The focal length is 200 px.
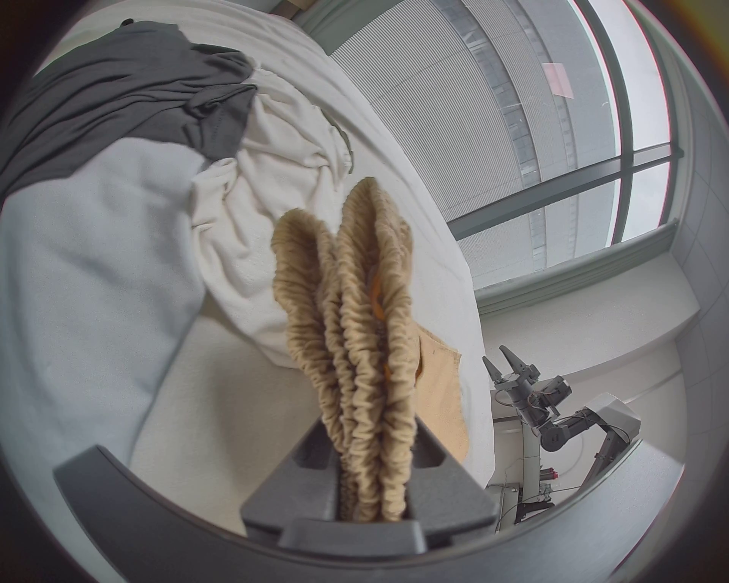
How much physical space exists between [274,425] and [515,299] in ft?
6.931

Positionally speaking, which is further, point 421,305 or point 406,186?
point 406,186

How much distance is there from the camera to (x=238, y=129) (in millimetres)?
103

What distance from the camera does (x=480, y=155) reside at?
36.89 inches

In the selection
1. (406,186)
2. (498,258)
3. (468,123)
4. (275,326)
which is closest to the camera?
(275,326)

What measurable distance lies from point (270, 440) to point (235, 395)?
0.040 metres

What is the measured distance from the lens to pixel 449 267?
0.714m

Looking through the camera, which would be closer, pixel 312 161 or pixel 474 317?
pixel 312 161

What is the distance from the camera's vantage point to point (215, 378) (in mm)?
93

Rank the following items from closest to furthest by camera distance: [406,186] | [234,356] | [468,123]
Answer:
[234,356] → [406,186] → [468,123]

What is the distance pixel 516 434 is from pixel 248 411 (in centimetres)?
274.1

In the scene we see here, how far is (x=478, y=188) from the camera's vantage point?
3.645 feet

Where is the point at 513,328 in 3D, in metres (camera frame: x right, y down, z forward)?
(1.482, 0.366, 1.643)

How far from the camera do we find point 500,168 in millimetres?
968

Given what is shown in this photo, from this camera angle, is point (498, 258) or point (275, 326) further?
point (498, 258)

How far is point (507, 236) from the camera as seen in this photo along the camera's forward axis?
1292 millimetres

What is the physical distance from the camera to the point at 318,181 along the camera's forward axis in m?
0.157

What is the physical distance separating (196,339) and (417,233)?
0.487 meters

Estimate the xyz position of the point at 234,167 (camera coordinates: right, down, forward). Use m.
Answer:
(-0.085, -0.082, 0.101)

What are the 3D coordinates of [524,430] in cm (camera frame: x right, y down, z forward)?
(171.9, 148.8, 144.5)

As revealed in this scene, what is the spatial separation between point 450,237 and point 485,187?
1.578 ft

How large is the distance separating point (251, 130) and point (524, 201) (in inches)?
61.60

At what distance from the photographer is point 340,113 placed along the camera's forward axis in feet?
1.023
